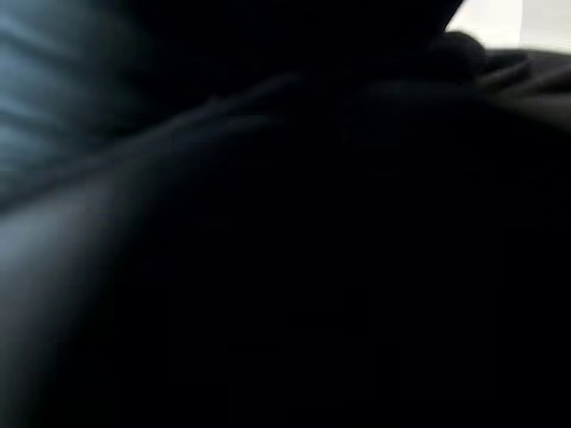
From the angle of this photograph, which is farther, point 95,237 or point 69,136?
point 69,136

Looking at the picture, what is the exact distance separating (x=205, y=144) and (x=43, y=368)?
49 millimetres

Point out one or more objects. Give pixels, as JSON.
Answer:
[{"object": "dark cloth", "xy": [285, 268]}]

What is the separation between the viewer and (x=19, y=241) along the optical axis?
0.167 ft

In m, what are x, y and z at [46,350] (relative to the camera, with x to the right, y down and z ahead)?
(-0.035, 0.019, 0.043)

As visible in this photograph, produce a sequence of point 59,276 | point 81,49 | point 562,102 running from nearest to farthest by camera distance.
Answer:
point 59,276 < point 562,102 < point 81,49

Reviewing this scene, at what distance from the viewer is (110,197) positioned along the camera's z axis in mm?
56

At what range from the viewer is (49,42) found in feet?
0.298

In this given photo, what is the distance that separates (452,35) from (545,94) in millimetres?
38

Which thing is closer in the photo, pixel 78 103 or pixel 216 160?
pixel 216 160

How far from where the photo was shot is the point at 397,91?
72 mm

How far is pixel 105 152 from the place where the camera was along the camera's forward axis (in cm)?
6.4

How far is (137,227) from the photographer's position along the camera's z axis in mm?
54

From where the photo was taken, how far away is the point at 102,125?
103mm

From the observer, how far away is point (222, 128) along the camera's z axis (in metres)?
0.064

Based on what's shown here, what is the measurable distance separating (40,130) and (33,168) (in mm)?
18

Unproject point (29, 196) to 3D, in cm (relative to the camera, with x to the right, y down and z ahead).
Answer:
(-4.8, -0.6, 5.7)
